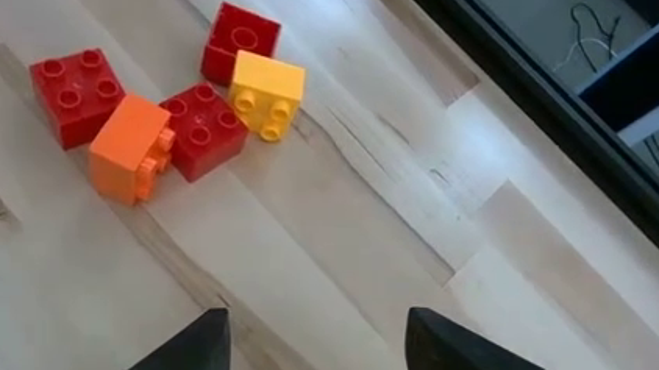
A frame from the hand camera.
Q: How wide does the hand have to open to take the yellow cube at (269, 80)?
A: 3.2 cm
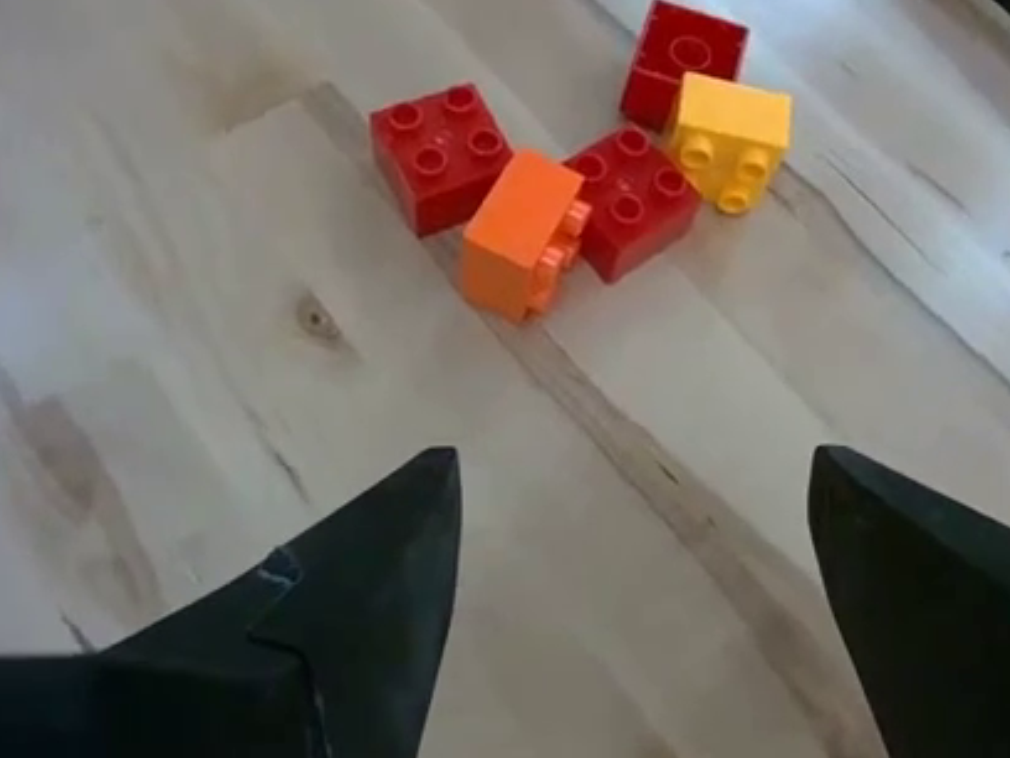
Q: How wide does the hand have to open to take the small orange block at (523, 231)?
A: 2.7 cm
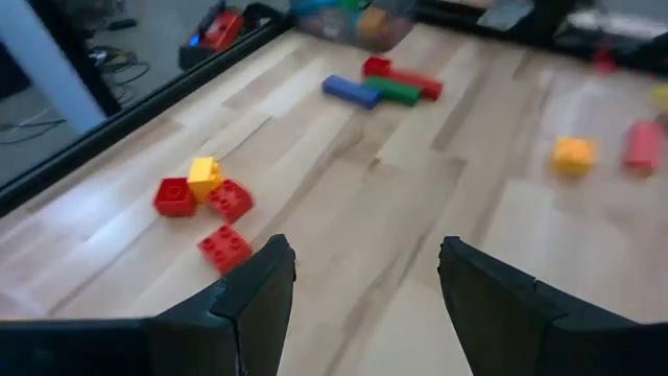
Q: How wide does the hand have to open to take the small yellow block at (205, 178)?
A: 3.5 cm
